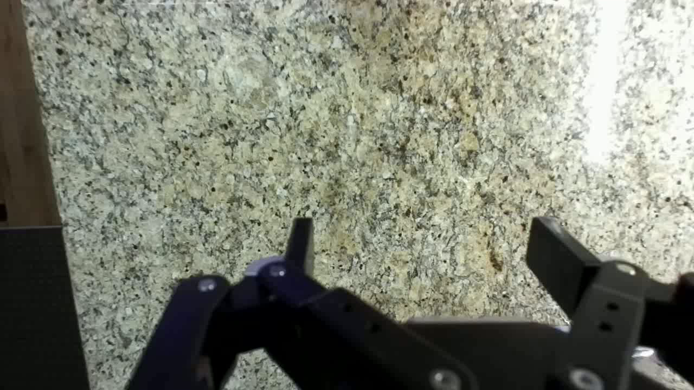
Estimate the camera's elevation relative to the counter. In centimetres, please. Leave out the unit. 44.9
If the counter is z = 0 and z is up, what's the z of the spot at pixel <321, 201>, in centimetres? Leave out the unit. 0.0
